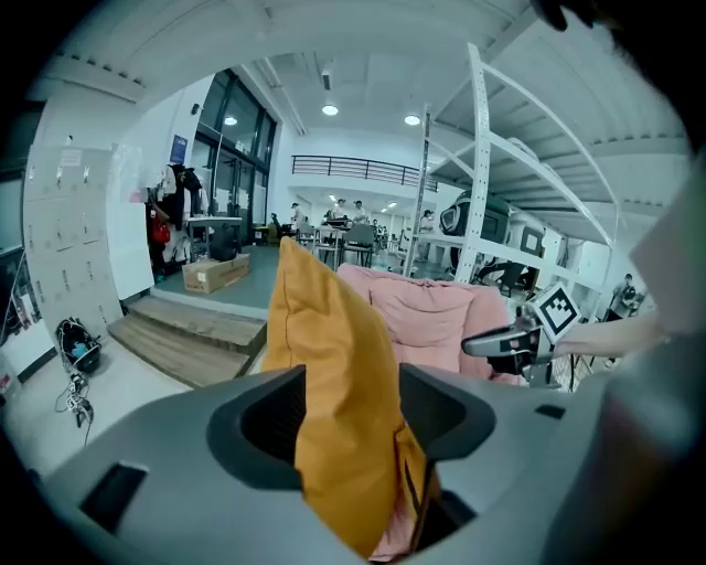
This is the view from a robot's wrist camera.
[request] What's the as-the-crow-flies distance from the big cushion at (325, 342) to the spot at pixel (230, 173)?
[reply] Approx. 4.877 m.
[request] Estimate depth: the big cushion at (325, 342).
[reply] Approx. 0.182 m.
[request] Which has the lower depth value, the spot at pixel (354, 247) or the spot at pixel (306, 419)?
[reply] The spot at pixel (306, 419).
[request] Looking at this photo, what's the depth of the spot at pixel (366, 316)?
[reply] Approx. 0.240 m.
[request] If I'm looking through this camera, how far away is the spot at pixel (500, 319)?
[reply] Approx. 0.453 m.
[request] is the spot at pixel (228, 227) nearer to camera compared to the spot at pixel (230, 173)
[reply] Yes.
